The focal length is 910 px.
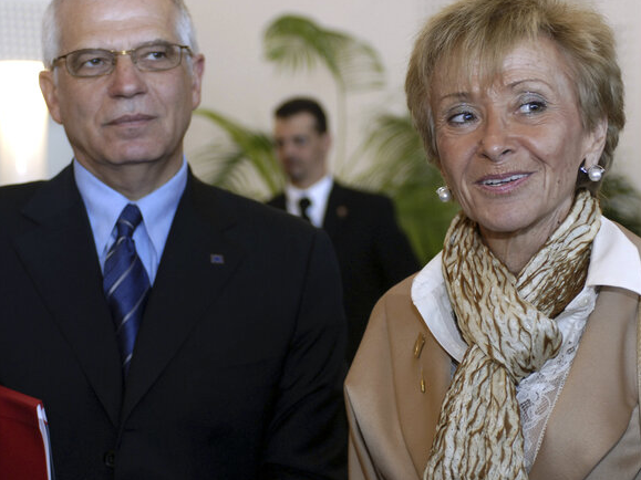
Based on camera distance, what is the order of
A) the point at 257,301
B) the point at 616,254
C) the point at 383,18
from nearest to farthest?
the point at 616,254 < the point at 257,301 < the point at 383,18

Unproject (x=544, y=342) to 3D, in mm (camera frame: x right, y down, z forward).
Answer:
(429, 197, 1763)

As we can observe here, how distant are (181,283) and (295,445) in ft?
1.51

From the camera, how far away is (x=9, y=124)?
10.3ft

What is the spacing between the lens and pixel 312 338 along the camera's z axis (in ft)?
7.14

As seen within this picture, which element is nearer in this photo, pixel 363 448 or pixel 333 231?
pixel 363 448

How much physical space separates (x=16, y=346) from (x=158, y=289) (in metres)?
0.34

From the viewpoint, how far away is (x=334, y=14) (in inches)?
329

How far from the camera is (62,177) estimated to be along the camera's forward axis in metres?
2.24

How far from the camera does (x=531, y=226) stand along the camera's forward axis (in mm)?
1917

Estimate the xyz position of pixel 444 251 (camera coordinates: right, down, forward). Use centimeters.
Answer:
(28, 3, 207)

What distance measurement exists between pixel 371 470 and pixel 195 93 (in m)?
1.04

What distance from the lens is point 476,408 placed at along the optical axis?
1812 millimetres

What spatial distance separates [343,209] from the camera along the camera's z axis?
4832mm

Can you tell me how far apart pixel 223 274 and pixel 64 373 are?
43 cm

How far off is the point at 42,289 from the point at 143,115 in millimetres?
468

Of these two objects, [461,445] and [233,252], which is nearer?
[461,445]

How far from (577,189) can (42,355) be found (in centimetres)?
123

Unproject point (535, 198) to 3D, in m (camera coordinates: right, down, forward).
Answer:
(0.43, -0.08, 1.84)

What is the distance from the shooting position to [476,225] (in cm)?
205

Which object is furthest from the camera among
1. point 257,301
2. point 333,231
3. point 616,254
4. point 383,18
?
point 383,18

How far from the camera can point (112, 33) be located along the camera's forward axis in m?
2.12
